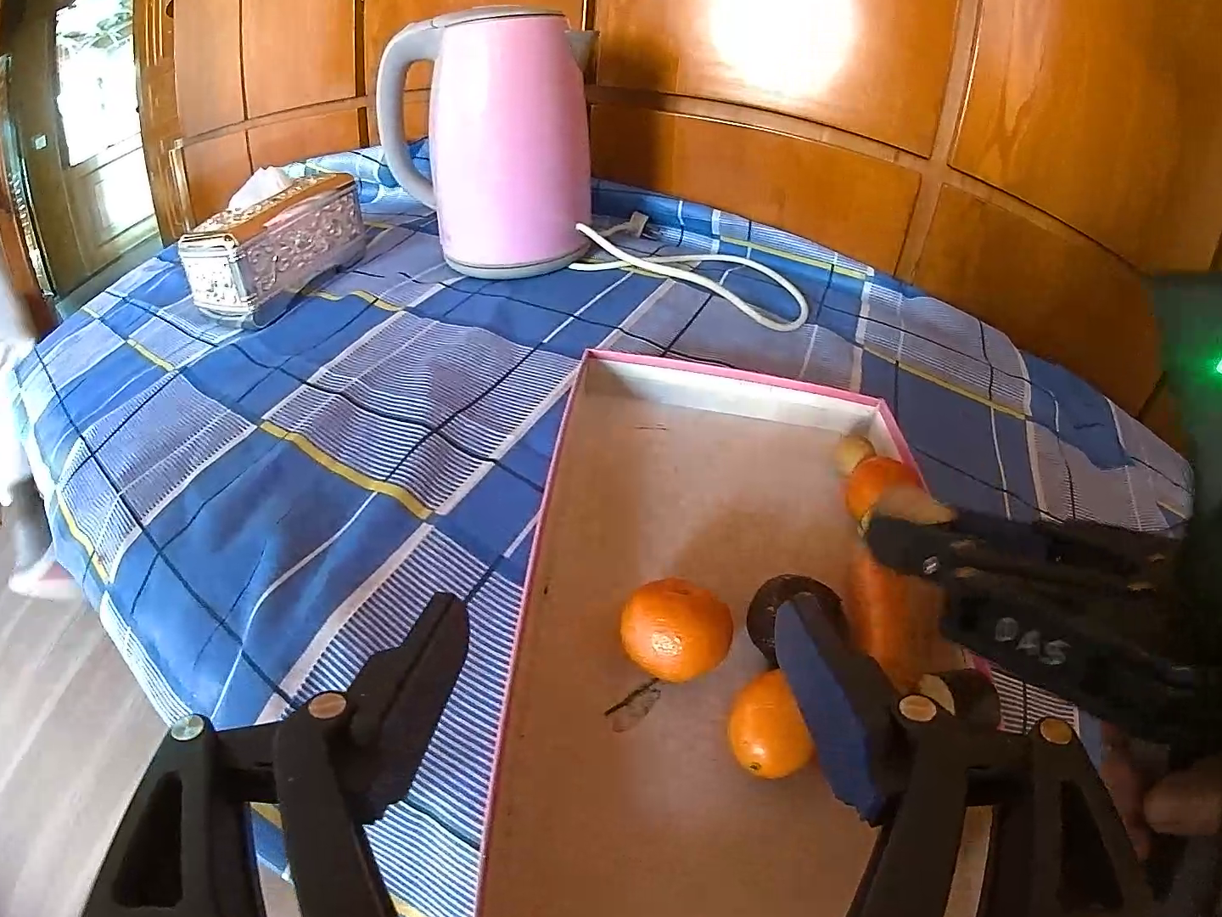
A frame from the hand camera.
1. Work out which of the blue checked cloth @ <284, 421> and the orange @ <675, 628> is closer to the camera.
The orange.
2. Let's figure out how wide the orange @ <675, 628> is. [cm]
4.1 centimetres.
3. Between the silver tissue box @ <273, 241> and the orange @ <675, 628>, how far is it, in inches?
17.5 inches.
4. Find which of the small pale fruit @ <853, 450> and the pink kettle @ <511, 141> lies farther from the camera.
The pink kettle.
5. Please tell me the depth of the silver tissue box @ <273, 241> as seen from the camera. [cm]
35.2 centimetres.
